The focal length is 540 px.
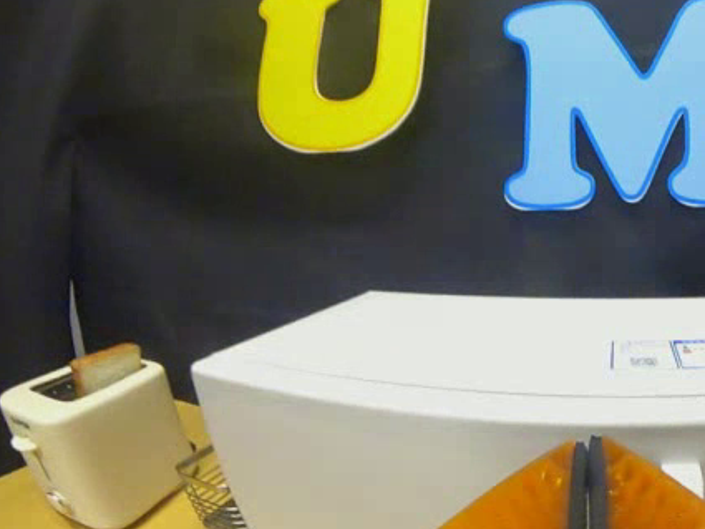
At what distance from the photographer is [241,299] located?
0.808 meters

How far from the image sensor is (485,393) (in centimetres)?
27.1

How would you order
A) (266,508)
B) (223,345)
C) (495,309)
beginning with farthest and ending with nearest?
(223,345)
(495,309)
(266,508)

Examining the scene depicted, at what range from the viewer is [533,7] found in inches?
21.97

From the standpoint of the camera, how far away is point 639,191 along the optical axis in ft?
1.698

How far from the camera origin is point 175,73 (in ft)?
2.743

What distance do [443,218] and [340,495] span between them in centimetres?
42.4

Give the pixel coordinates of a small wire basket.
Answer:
(219, 496)

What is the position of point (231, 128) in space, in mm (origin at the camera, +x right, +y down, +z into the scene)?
(-194, -217, 779)

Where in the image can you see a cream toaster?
(93, 441)

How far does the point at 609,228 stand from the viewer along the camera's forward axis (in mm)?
543

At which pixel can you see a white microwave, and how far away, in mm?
(511, 423), 240 mm

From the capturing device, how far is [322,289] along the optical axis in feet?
2.422

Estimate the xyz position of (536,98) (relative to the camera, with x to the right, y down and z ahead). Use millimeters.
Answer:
(199, -218, 564)

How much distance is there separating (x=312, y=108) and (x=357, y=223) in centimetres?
18.9

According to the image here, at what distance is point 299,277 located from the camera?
0.753 metres

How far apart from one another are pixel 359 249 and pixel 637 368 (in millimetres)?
465

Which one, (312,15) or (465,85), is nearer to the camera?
(465,85)

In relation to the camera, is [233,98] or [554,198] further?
[233,98]

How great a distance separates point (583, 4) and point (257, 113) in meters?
0.470
